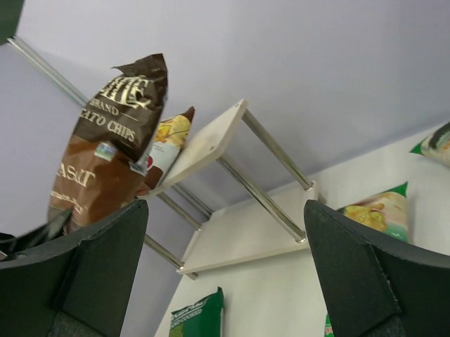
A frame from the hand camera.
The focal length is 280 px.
The depth at the green Chuba bag at pixel <382, 212> is 478 millimeters.
The brown Chuba bag at pixel <102, 171> lies roughly 211 millimeters from the fingertips.
The side of the gripper that the green Chuba bag at pixel <382, 212> is on is the right.
